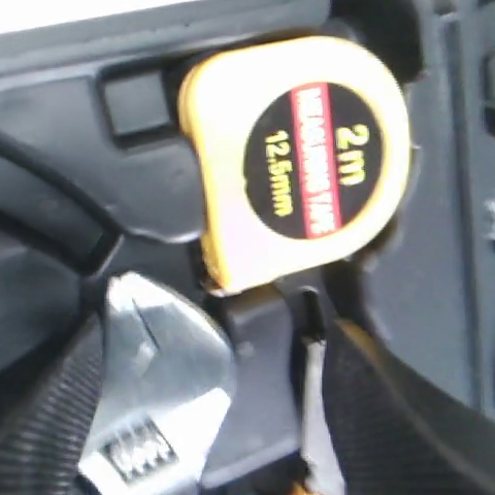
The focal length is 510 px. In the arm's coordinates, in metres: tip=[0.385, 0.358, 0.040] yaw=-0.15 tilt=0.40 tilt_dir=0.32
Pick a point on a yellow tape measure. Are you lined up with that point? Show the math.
Yellow tape measure: at (300, 155)
Where the gripper would land: (179, 335)
Error right in the image ≈ 0.032 m
Error up in the image ≈ 0.049 m
Image right, in the arm's axes = (cos(yaw), sin(yaw)) = (cos(-0.15), sin(-0.15)) = (0.989, -0.149)
Image up, in the arm's axes = (-sin(yaw), cos(yaw)) = (0.149, 0.989)
Move = error right × image right + error up × image up = 0.032 × (0.989, -0.149) + 0.049 × (0.149, 0.989) = (0.039, 0.044) m
New position = tip + move = (0.385, 0.358) + (0.039, 0.044) = (0.424, 0.402) m
Distance to move = √(0.039² + 0.044²) = 0.059 m
Lined up (within 0.02 m)? 0.059 ≥ 0.02, so no
